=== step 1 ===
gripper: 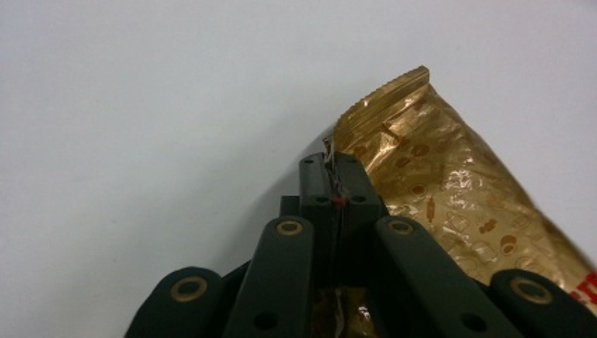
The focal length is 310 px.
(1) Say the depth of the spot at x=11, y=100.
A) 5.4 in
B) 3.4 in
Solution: A) 5.4 in
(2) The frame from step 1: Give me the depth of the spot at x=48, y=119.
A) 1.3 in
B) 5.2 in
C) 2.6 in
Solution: B) 5.2 in
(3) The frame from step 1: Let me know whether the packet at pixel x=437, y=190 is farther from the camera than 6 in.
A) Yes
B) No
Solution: B) No
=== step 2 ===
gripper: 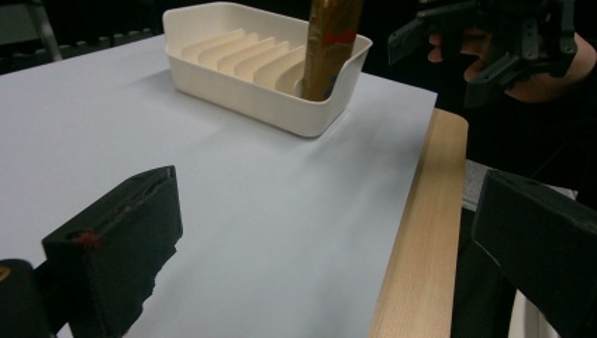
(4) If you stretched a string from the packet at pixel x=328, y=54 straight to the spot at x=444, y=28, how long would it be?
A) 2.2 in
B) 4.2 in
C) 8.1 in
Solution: B) 4.2 in
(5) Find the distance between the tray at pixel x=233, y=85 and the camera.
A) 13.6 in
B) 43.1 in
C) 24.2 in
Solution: A) 13.6 in
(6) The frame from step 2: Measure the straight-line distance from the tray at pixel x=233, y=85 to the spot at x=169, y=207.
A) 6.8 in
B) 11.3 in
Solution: B) 11.3 in
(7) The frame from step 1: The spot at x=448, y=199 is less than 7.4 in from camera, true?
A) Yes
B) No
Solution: A) Yes
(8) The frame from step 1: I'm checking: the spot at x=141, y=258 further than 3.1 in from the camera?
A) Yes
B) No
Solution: A) Yes
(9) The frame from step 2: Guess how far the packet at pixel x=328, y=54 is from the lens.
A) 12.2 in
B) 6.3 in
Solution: A) 12.2 in
